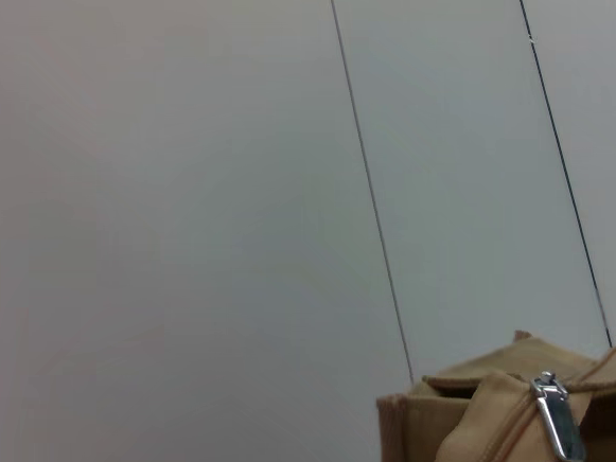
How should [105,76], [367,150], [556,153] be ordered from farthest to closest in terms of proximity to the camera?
[556,153], [367,150], [105,76]

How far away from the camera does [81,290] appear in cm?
44.1

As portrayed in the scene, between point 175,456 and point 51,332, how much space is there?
0.12m

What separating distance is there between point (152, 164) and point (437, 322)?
0.34m

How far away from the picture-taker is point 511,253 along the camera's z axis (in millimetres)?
771

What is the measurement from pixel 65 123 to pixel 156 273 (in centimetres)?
12.5

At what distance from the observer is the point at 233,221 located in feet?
1.73

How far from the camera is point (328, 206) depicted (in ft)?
1.96

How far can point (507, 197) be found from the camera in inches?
31.20

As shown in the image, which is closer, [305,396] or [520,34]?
[305,396]

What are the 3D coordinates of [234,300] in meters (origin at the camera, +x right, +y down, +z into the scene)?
(-0.058, 0.055, 0.512)

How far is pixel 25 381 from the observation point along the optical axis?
1.344ft

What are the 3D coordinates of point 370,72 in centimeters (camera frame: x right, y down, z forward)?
(6.5, -16.6, 67.7)

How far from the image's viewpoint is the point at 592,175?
82.9cm

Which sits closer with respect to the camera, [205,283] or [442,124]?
[205,283]

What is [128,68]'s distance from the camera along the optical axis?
0.49 m

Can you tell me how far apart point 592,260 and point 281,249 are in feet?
1.57

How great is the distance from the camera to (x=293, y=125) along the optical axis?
591mm

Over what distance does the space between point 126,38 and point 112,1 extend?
0.03m

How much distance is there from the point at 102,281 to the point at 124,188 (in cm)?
7.1

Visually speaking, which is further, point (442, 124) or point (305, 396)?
point (442, 124)

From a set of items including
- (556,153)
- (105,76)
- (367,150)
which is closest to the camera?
(105,76)

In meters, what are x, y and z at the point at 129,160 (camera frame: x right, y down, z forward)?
(-0.132, -0.053, 0.478)
